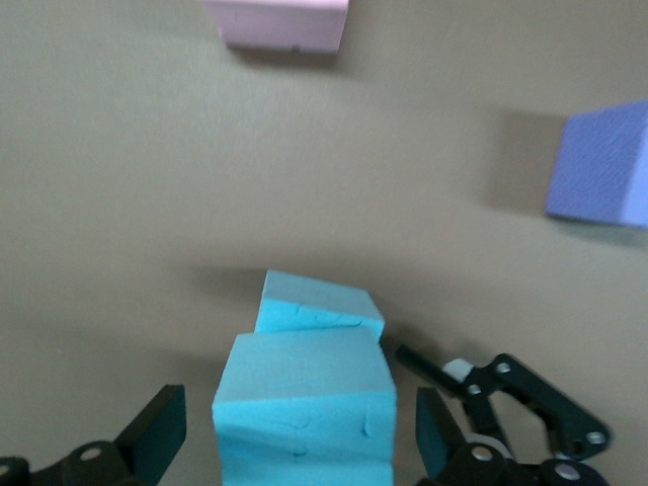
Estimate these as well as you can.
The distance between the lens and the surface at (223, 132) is 22.0 cm.
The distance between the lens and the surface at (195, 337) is 24.0 cm.
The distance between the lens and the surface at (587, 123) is 21.4 cm.
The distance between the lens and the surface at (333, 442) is 13.2 cm.
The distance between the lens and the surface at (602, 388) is 26.7 cm.
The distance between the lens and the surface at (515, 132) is 23.2 cm.
